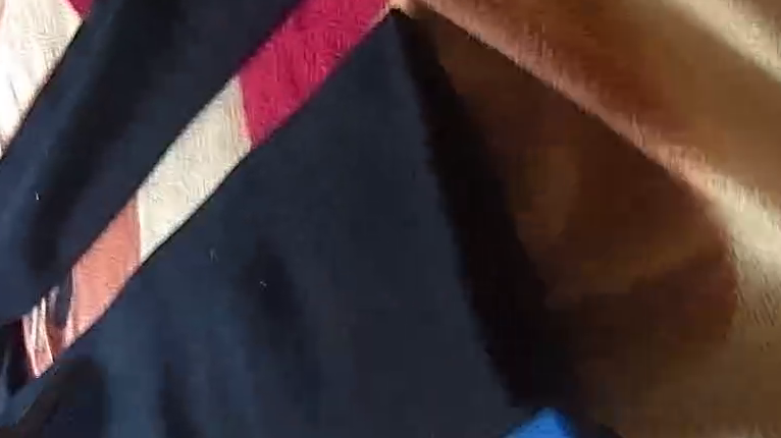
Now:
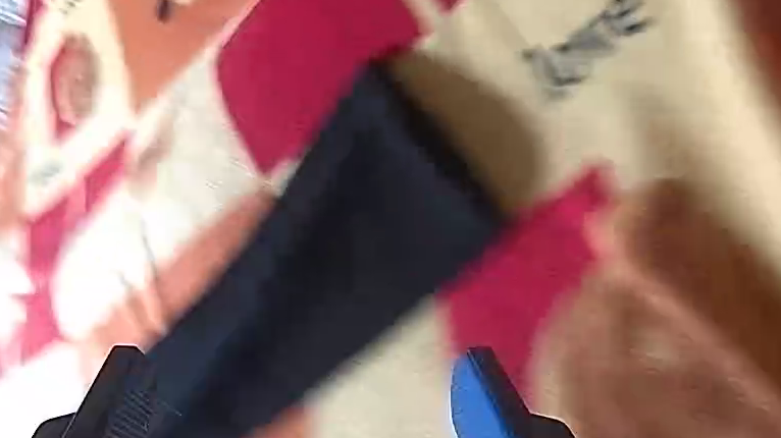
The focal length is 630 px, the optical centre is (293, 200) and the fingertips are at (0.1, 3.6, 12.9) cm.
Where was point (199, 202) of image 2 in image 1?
[31, 58]
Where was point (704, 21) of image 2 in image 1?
out of view
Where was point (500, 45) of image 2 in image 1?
out of view
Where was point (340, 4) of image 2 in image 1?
out of view
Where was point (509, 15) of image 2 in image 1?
out of view
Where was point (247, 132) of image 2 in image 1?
out of view
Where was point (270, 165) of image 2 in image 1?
[87, 1]
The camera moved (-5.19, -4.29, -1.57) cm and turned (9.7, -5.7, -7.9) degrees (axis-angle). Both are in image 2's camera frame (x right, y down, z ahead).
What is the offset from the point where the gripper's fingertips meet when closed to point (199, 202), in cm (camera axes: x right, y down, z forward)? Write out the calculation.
Same point in image 1: (31, 58)
Lens distortion: too large to triangulate
Depth by eye ≈ 38.5 cm
Right of the camera = (x − centre x) × depth / focal length = (199 − 293) × 38.5 / 630 = -5.7 cm
Down from the camera = (y − centre y) × depth / focal length = (202 − 200) × 38.5 / 630 = 0.1 cm
From the fingertips = (right, down, depth) − fingertips = (-5.7, 0.1, 38.5) − (0.1, 3.6, 12.9) = (-5.8, -3.5, 25.6) cm
Would the fingertips close on that exact spot? no
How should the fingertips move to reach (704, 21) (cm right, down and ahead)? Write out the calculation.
Same point in image 1: out of view, so can't triangulate
Depth by eye ≈ 16.4 cm
Right of the camera ≈ 13.1 cm
Down from the camera ≈ -5.7 cm
From the fingertips = (right, down, depth) − fingertips = (13.1, -5.7, 16.4) − (0.1, 3.6, 12.9) = (13.0, -9.3, 3.5) cm
Would the fingertips close on that exact spot? no
